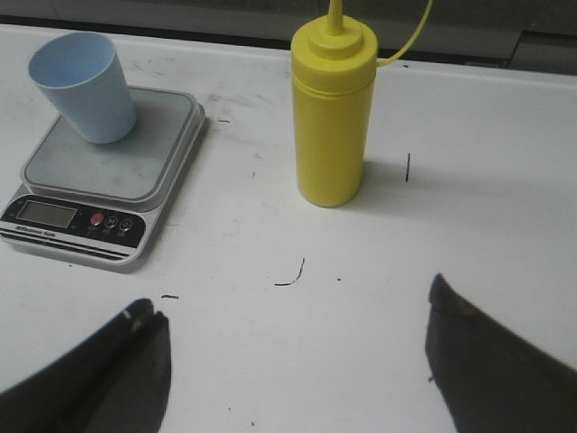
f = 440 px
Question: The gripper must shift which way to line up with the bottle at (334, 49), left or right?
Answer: Right.

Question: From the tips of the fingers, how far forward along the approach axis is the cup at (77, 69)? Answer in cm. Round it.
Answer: Around 34 centimeters forward.

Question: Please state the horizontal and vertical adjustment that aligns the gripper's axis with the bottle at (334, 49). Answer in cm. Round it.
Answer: The in-plane displacement from the gripper axis to the bottle at (334, 49) amounts to 3 centimeters to the right and 6 centimeters up.

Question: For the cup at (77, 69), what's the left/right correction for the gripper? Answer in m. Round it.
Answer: For the cup at (77, 69): 0.20 meters to the left.

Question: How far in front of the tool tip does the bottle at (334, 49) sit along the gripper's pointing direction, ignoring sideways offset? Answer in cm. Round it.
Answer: Approx. 21 centimeters.

